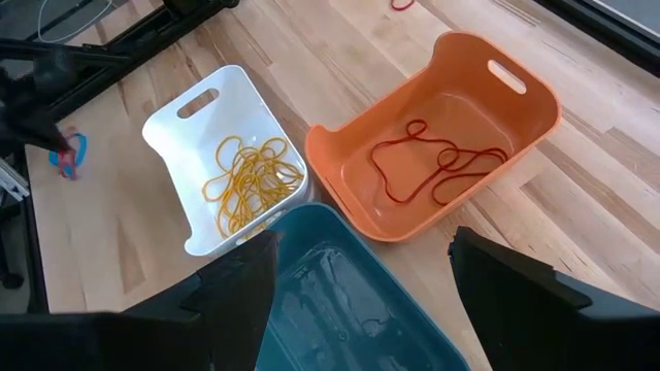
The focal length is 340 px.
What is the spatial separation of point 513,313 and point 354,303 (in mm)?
273

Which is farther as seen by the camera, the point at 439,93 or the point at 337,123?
the point at 337,123

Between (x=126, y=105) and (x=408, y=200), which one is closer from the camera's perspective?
(x=408, y=200)

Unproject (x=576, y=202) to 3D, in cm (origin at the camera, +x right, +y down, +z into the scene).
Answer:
(23.1, 1.6, 32.0)

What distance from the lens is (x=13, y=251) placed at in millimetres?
486

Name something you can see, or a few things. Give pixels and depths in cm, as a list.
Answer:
- white basket (197, 135): 43.5 cm
- teal basket (340, 300): 33.6 cm

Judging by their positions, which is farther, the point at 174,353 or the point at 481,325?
the point at 481,325

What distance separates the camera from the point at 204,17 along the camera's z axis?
0.56m

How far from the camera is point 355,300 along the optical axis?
332 millimetres

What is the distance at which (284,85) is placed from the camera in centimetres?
46.6

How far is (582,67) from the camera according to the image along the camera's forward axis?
37.0 cm

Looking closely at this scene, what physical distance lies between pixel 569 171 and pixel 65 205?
2.114 feet

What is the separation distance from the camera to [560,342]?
0.201ft

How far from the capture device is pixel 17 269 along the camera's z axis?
47.5 centimetres

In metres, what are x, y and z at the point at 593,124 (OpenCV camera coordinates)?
(0.265, -0.064, 0.344)

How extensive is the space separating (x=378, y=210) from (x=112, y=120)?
1.474 ft

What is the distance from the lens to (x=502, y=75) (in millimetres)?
330

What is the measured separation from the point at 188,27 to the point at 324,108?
0.31 m
